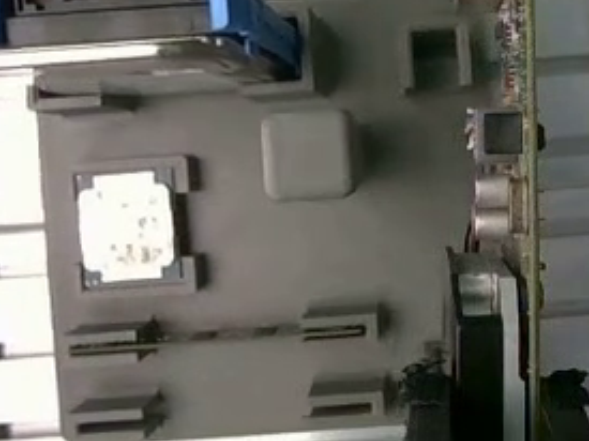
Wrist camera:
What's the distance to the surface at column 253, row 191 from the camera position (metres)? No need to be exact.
~0.42 m.
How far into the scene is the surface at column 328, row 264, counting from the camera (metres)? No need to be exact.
~0.41 m.
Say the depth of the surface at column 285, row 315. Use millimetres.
~419 mm.
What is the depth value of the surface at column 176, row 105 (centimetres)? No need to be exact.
~42 cm.
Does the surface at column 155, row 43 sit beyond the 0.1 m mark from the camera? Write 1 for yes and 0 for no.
1
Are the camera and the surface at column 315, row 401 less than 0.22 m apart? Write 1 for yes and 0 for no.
0
